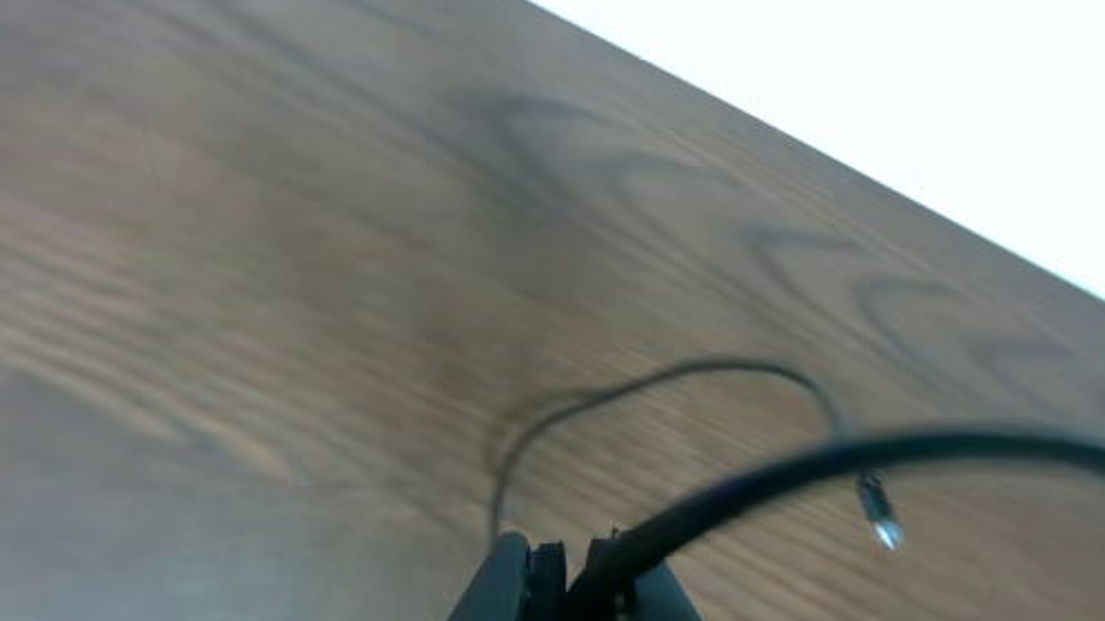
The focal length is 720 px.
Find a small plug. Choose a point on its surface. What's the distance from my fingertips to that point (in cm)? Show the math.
Where the fingertips would meet: at (566, 573), depth ≈ 9.5 cm
Small plug: at (882, 517), depth ≈ 45.0 cm
Ahead = object depth - fingertip depth = 45.0 - 9.5 = 35.5 cm
Right of the fingertips ≈ 19.4 cm
Down from the fingertips ≈ 9.2 cm
Straight-line distance = √(ahead² + right² + down²) = √(35.5² + 19.4² + 9.2²) = 41.5 cm
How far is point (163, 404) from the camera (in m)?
0.340
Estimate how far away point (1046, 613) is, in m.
0.473
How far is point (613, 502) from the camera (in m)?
0.398
